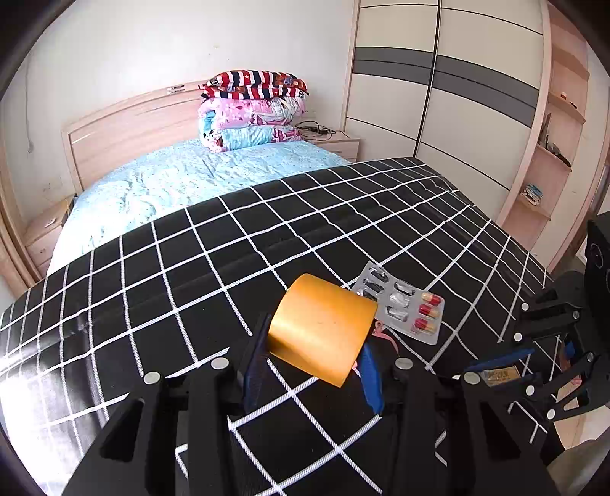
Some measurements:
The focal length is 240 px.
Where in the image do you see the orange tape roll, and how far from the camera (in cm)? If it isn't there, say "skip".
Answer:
(320, 332), 9.6 cm
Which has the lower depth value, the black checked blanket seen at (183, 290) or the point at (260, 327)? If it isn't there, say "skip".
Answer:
The point at (260, 327) is in front.
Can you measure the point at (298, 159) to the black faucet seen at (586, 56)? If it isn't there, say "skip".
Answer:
skip
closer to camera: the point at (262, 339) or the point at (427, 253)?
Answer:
The closer one is the point at (262, 339).
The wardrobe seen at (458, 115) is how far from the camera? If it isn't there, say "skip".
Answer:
It's about 117.9 cm away.
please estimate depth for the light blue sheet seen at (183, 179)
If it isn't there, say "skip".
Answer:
It's 92.8 cm away.
